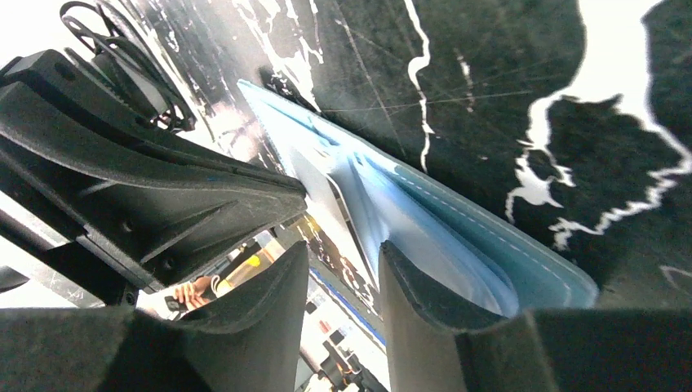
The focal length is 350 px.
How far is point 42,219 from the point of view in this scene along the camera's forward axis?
0.121m

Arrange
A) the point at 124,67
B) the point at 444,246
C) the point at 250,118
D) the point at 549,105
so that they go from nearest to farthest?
1. the point at 549,105
2. the point at 444,246
3. the point at 250,118
4. the point at 124,67

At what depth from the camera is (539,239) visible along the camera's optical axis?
84mm

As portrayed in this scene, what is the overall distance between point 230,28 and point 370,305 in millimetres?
243

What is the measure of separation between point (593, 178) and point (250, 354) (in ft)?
0.224

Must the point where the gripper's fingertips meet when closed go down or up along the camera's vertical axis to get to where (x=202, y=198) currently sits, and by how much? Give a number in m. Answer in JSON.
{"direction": "up", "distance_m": 0.019}

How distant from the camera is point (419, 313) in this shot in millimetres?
73

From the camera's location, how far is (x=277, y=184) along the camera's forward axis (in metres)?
0.173

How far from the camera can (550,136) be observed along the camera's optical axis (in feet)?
0.209

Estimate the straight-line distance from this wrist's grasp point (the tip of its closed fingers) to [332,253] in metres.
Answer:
0.144

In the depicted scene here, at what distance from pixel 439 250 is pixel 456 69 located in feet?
0.190

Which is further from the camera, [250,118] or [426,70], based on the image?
[250,118]

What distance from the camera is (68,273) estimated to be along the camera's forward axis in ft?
0.450

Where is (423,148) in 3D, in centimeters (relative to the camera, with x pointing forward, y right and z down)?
(9.7, 2.1, -1.4)

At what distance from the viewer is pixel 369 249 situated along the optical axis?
16.8cm

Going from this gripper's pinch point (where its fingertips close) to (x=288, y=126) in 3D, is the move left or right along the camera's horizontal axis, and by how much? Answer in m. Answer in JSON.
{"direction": "left", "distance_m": 0.022}

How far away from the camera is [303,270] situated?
0.128 meters

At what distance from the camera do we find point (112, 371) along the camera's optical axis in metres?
0.031

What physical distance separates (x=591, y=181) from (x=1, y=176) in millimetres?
160

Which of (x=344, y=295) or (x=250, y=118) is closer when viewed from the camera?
(x=250, y=118)

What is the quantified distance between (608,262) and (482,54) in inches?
1.94

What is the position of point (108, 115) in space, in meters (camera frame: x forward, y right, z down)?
(0.143, -0.097, -0.034)

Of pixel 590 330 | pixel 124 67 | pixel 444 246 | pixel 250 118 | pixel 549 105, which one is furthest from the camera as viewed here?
pixel 124 67

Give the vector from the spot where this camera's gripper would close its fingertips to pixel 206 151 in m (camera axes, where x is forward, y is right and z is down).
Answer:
(0.016, -0.064, -0.042)

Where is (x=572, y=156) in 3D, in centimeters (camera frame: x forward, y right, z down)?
(6.3, 4.0, -0.8)

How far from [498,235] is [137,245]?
14.7 centimetres

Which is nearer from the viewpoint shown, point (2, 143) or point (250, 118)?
point (2, 143)
